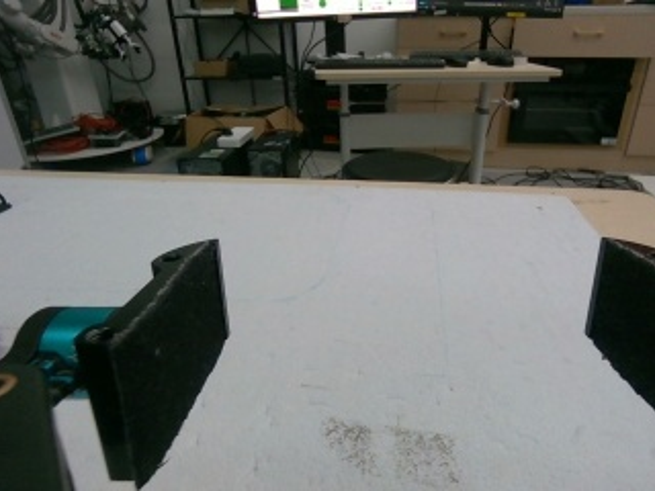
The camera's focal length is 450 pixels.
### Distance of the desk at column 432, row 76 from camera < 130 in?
Yes

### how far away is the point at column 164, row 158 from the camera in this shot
296.6 cm

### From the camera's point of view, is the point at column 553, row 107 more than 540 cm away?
No

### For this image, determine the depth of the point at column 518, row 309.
24.4 cm

